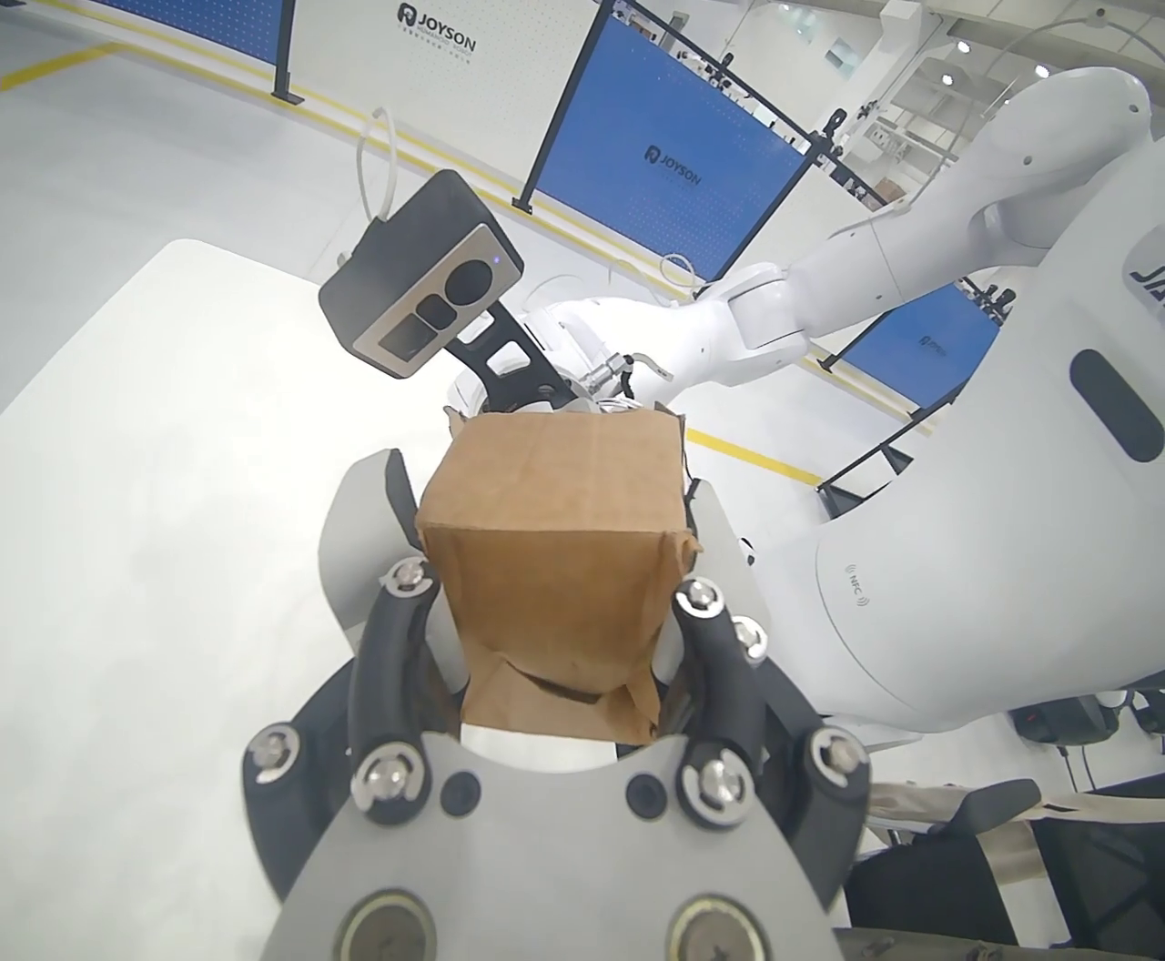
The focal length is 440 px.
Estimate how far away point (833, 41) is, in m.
2.918
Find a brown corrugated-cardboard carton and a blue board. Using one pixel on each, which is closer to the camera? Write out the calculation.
Brown corrugated-cardboard carton: pixel (552, 525), depth ≈ 9.5 cm
Blue board: pixel (653, 151), depth ≈ 251.9 cm
Compare the depths: 9.5 < 251.9
Closer: brown corrugated-cardboard carton
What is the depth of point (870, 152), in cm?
340.5
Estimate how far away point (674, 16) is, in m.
2.740
